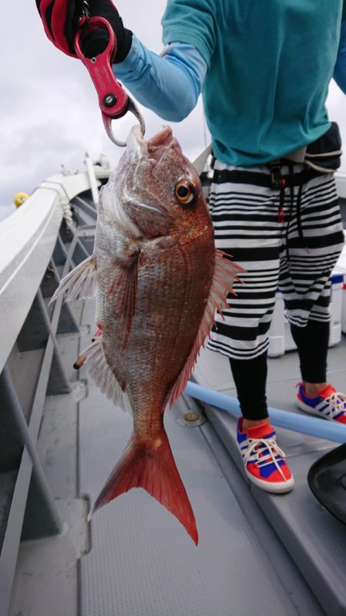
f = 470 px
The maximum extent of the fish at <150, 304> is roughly 56.7 cm.
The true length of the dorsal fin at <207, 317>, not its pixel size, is 22.1 cm.
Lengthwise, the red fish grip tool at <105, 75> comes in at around 17.2 cm.
